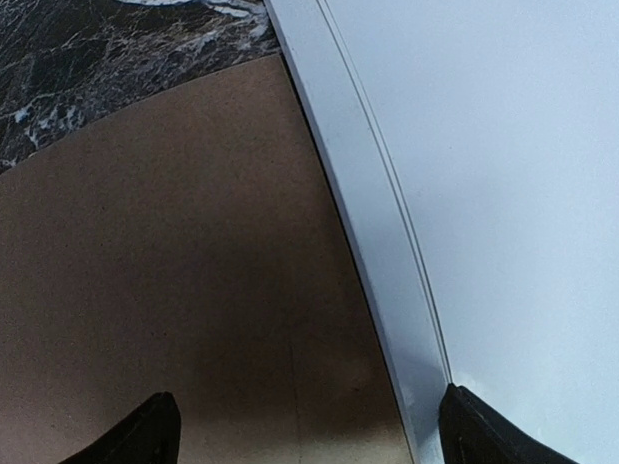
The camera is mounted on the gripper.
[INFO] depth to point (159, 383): 106 millimeters.
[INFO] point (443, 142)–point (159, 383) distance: 131 millimeters.
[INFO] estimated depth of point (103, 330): 106 millimeters.
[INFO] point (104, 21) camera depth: 114 millimeters.
